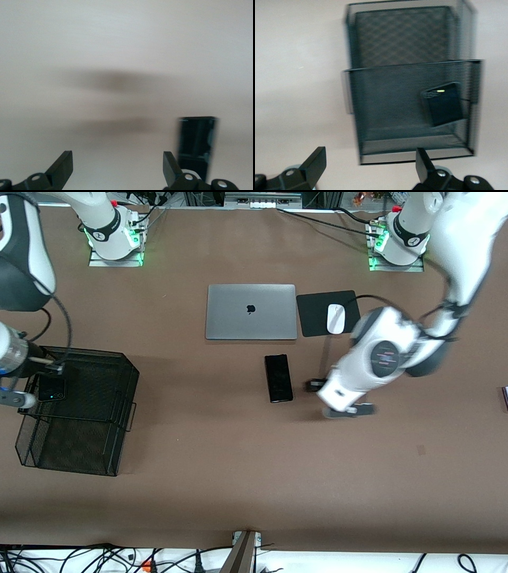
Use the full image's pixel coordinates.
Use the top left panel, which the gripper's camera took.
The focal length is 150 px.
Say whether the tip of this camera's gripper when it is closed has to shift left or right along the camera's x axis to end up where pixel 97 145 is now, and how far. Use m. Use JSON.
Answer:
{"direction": "left", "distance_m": 0.046}

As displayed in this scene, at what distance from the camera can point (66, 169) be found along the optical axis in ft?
0.44

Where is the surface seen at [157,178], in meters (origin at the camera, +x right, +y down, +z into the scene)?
(0.062, 0.171, 0.319)

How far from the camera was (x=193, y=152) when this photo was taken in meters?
0.26

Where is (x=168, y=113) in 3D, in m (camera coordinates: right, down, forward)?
(0.074, 0.030, 0.279)

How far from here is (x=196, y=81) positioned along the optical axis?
267 mm

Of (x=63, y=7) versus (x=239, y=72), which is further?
(x=239, y=72)

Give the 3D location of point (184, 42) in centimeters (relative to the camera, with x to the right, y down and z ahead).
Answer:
(9.1, -8.7, 24.6)

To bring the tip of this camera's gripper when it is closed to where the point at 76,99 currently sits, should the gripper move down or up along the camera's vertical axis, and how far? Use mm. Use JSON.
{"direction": "up", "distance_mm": 58}

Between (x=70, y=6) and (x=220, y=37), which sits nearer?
(x=70, y=6)

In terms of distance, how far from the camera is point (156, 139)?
0.29 m

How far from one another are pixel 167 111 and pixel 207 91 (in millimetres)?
79

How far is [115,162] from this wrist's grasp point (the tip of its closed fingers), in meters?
0.15

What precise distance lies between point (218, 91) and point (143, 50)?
0.16 metres

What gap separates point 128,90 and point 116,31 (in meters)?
0.10

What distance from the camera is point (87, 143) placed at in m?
0.28

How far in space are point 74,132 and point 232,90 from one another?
297 mm

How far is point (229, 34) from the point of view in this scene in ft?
0.81

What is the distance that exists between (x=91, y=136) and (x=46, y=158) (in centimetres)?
9.5

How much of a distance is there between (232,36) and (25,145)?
0.40 metres

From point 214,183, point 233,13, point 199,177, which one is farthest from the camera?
point 199,177

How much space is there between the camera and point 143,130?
0.933 feet

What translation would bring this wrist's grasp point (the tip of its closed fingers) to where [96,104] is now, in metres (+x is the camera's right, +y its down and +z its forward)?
(-0.044, -0.049, 0.098)

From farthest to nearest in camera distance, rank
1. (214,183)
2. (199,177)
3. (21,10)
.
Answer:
(199,177) > (21,10) > (214,183)

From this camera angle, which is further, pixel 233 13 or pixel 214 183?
pixel 233 13

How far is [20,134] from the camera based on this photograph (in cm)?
26.5

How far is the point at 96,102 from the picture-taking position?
261 mm
